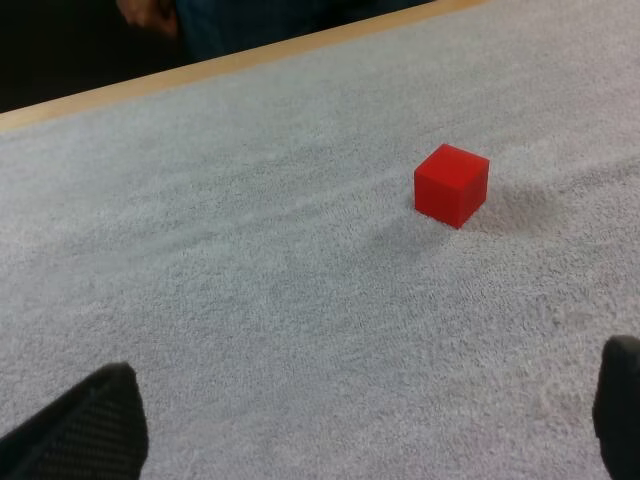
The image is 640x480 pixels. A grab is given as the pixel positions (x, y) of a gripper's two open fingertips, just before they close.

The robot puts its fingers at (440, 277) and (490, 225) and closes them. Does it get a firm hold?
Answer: No

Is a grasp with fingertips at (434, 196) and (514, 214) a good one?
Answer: No

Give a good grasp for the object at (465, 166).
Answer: [[403, 181], [499, 214]]

